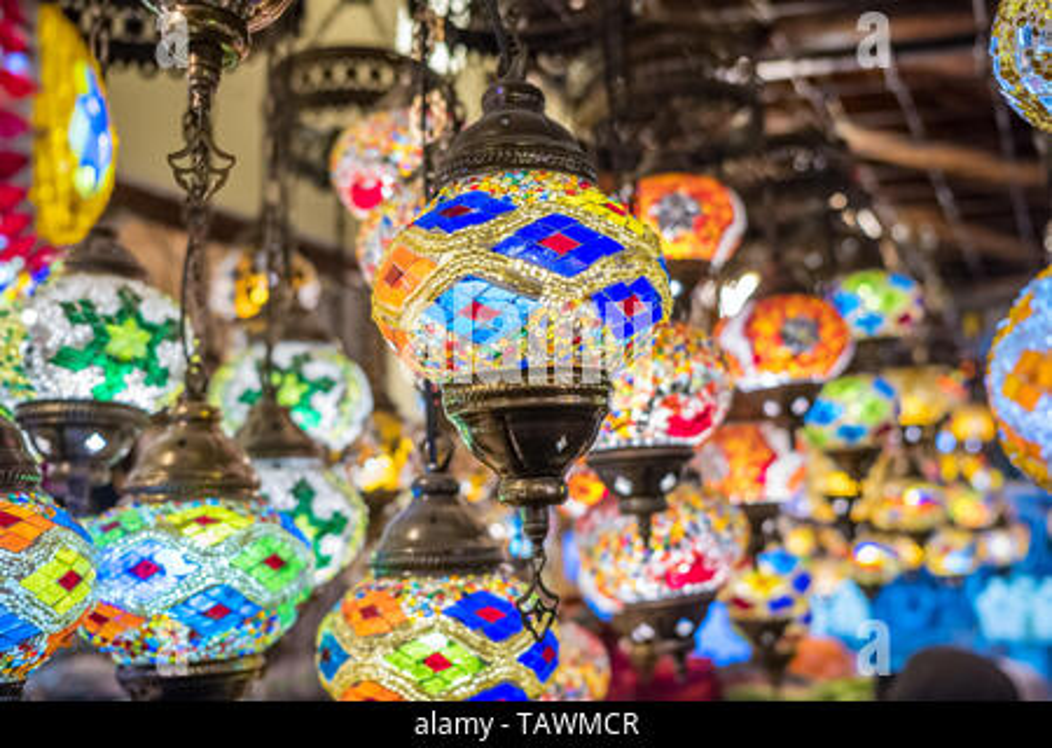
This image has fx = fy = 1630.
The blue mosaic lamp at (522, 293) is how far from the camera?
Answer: roughly 31.5 inches
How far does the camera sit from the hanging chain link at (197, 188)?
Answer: roughly 36.4 inches
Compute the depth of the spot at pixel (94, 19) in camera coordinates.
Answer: roughly 48.9 inches
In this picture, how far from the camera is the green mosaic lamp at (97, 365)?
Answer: roughly 43.7 inches
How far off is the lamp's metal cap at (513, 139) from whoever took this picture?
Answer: roughly 34.1 inches
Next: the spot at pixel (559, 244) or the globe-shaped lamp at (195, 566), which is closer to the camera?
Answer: the spot at pixel (559, 244)
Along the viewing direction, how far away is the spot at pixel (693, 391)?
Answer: roughly 46.9 inches
